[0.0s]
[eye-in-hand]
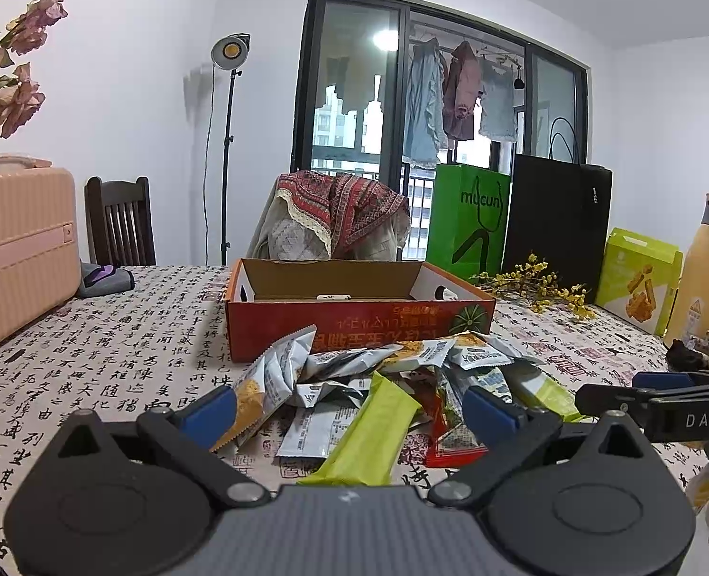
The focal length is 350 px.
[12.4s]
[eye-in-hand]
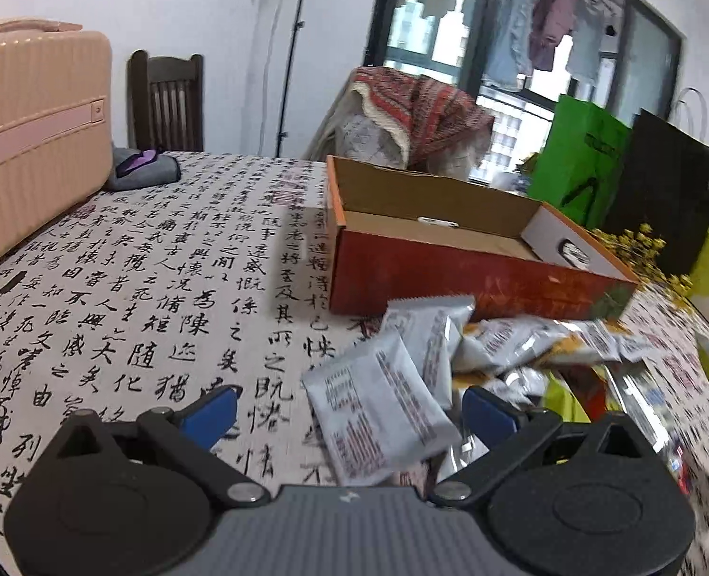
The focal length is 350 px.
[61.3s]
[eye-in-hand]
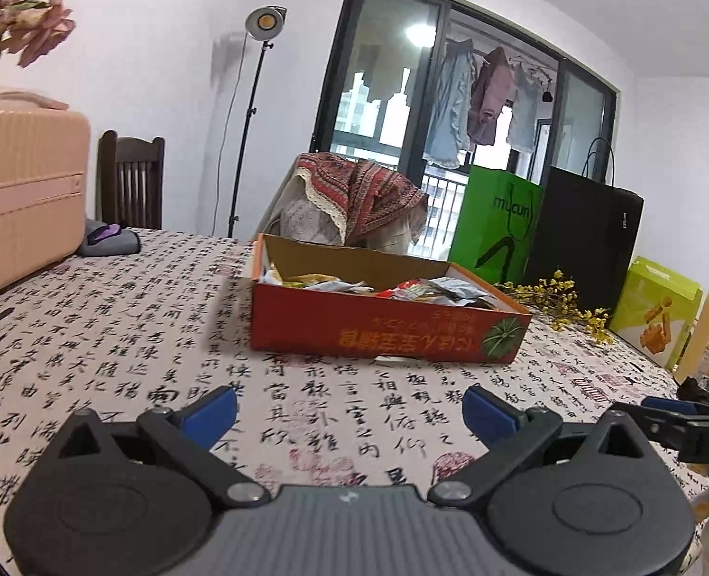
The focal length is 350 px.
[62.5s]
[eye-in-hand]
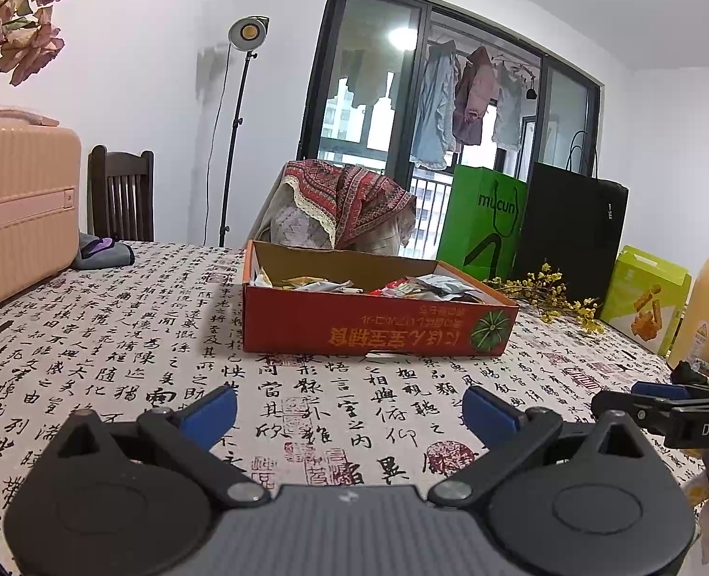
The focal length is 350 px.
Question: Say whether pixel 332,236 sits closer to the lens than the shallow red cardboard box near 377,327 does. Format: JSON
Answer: {"result": false}

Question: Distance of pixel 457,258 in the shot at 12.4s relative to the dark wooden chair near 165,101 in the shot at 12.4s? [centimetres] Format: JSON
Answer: {"result_cm": 91.5}

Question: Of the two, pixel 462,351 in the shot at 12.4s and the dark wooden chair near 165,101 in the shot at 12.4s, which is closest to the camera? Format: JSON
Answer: {"result": "pixel 462,351 in the shot at 12.4s"}

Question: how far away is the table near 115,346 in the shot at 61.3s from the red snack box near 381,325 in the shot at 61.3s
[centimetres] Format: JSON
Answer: {"result_cm": 26.4}

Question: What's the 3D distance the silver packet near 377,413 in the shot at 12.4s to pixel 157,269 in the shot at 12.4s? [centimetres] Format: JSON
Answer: {"result_cm": 22.9}

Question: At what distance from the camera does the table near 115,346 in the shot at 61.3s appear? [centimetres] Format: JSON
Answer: {"result_cm": 27.7}

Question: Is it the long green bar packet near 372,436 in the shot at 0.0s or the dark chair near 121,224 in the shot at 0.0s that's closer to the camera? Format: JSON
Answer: {"result": "long green bar packet"}

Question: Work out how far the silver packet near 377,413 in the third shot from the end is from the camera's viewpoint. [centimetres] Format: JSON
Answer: {"result_cm": 16.9}

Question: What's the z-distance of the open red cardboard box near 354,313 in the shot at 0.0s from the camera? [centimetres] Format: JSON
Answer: {"result_cm": 38.5}

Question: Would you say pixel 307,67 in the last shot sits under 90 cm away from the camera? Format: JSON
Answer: {"result": false}

